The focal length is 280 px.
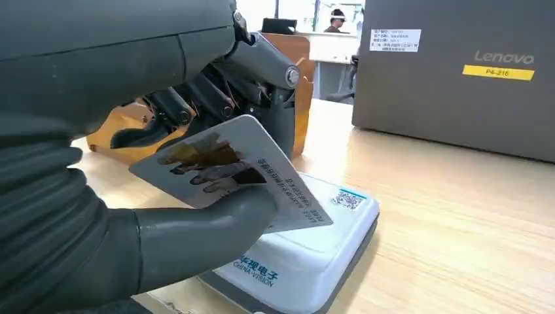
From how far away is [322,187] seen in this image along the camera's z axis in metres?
0.21

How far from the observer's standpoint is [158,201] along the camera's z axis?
9.33 inches

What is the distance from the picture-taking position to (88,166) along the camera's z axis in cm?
28.4

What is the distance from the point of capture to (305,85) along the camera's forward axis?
0.30 meters

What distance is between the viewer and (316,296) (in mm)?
130
